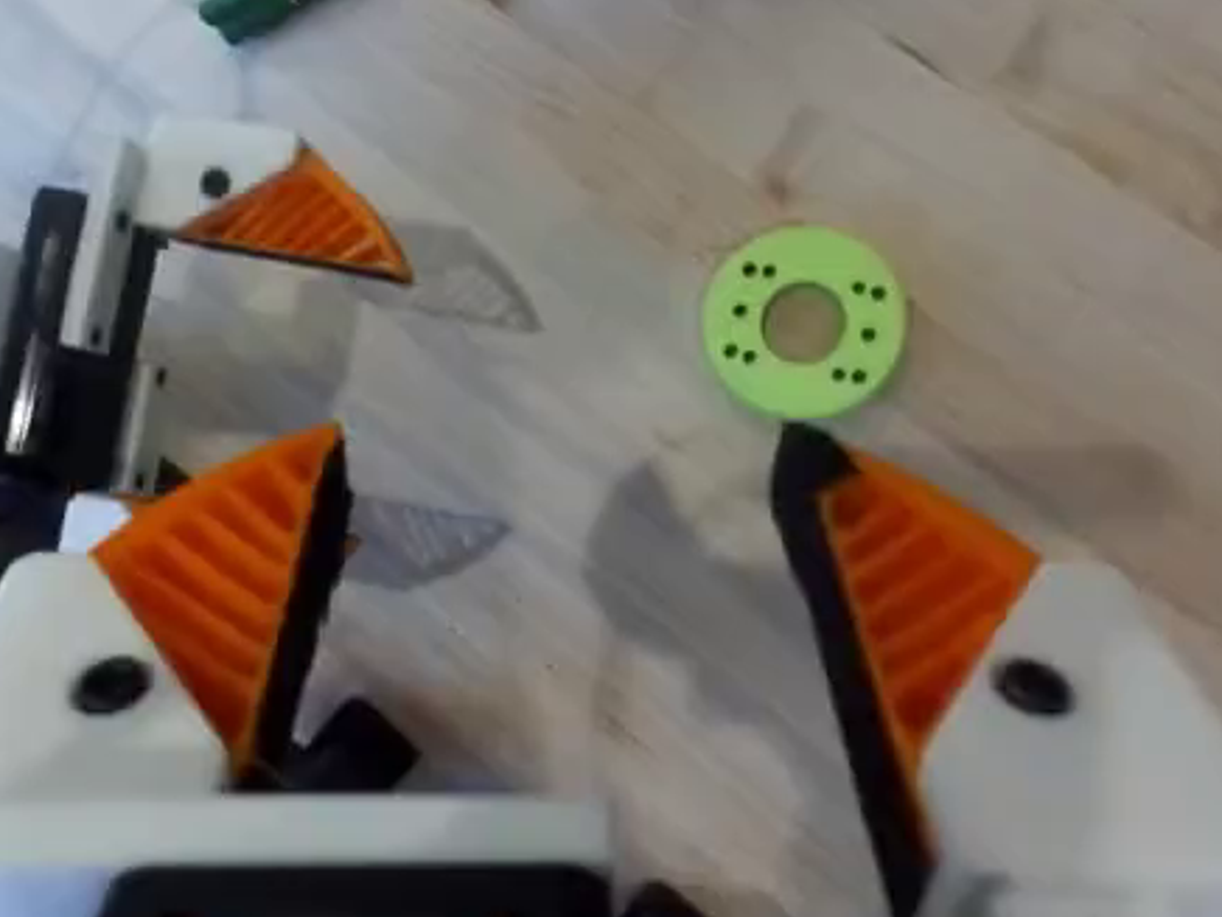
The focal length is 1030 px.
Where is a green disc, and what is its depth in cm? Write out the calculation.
Location: (802, 323)
Edge pixels: (702, 322), (906, 322)
Apparent span = 906 − 702 = 204 px
Actual span ≈ 8.9 cm
Distance from the camera = focal length × actual span / apparent span = 1030 × 8.9 / 204 = 44.9 cm
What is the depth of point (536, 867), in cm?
11.1
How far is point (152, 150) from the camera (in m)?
0.347
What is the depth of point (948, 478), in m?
0.462
